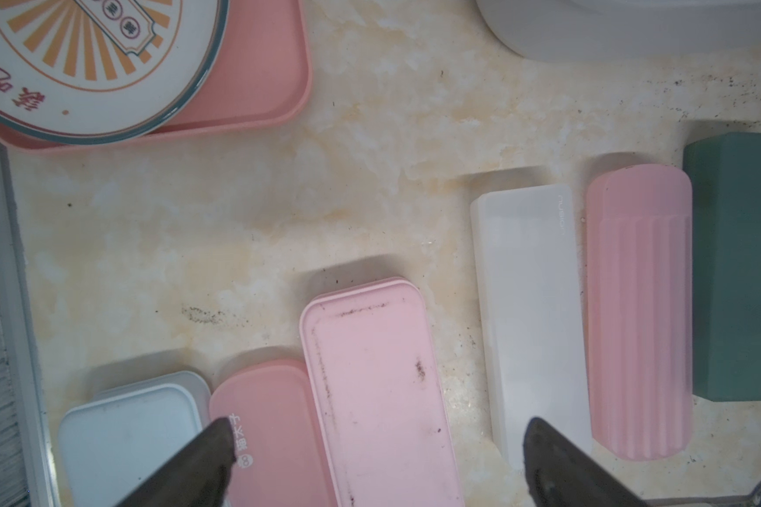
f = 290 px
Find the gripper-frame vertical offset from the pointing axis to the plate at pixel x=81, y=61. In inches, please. Up: 4.3 in
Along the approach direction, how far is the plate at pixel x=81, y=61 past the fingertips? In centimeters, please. About 17.2 cm
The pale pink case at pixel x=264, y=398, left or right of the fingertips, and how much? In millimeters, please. Left: 75 mm
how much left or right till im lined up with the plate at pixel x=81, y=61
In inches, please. Left: 7.7 in
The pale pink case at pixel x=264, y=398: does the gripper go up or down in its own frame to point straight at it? Down
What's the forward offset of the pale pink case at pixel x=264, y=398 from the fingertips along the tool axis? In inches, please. About 3.3 in
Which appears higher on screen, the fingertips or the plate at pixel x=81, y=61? The plate at pixel x=81, y=61
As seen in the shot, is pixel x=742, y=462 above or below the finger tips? Below
